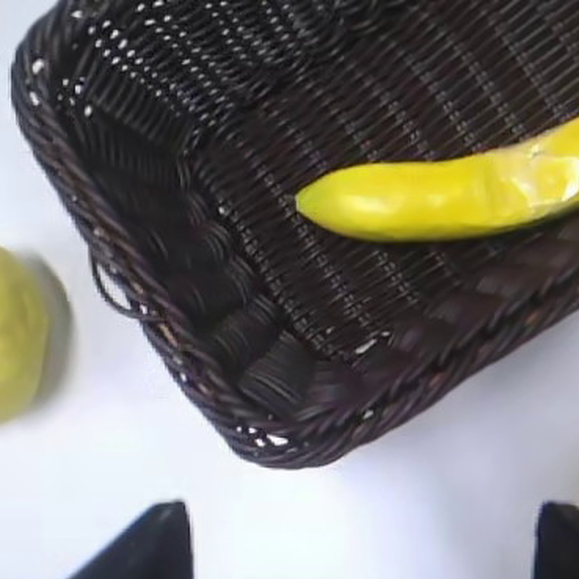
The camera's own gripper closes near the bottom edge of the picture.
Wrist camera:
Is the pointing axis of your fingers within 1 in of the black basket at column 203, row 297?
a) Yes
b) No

b)

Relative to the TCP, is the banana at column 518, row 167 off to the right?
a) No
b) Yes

b)

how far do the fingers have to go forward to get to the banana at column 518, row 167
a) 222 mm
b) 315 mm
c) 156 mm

a)

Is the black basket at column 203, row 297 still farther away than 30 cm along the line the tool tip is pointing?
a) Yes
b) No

b)

